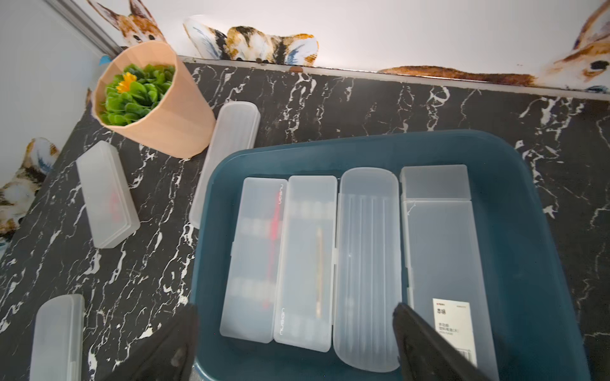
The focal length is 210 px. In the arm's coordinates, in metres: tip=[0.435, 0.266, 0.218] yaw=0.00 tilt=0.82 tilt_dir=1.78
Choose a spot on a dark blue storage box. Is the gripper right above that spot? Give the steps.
Dark blue storage box: at (514, 198)
Spot straight below the gripper: (327, 288)
Error right in the picture ≈ 0.189 m
Error up in the picture ≈ 0.082 m
Picture right, in the arm's axes = (cos(yaw), sin(yaw)) = (cos(0.00), sin(0.00)) = (1.000, 0.000)
Picture up, in the arm's axes = (-sin(yaw), cos(yaw)) = (0.000, 1.000)
Move = error right · picture right + error up · picture up = 0.189 · (1.000, 0.000) + 0.082 · (0.000, 1.000) = (0.189, 0.082) m
New position = tip + move = (0.435, 0.266) + (0.189, 0.082) = (0.624, 0.348) m
Length of the move = √(0.189² + 0.082²) = 0.206 m
Lined up (within 0.02 m)? 0.206 ≥ 0.02, so no
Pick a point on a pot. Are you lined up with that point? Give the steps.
Pot: at (172, 117)
Spot straight below the gripper: (327, 288)
Error right in the picture ≈ -0.191 m
Error up in the picture ≈ 0.196 m
Picture right, in the arm's axes = (cos(yaw), sin(yaw)) = (cos(0.00), sin(0.00)) = (1.000, 0.000)
Picture up, in the arm's axes = (-sin(yaw), cos(yaw)) = (0.000, 1.000)
Move = error right · picture right + error up · picture up = -0.191 · (1.000, 0.000) + 0.196 · (0.000, 1.000) = (-0.191, 0.196) m
New position = tip + move = (0.435, 0.266) + (-0.191, 0.196) = (0.244, 0.462) m
Length of the move = √((-0.191)² + 0.196²) = 0.274 m
Lined up (within 0.02 m)? 0.274 ≥ 0.02, so no
